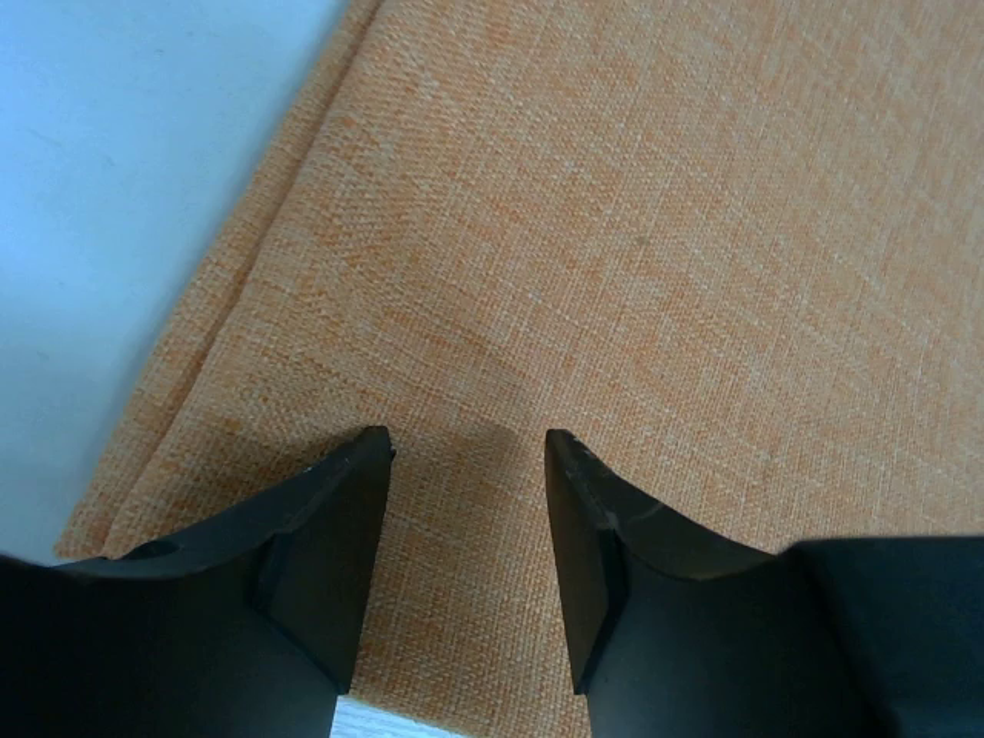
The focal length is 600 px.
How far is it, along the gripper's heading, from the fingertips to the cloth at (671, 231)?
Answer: about 66 mm
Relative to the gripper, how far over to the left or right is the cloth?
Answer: 59 mm right
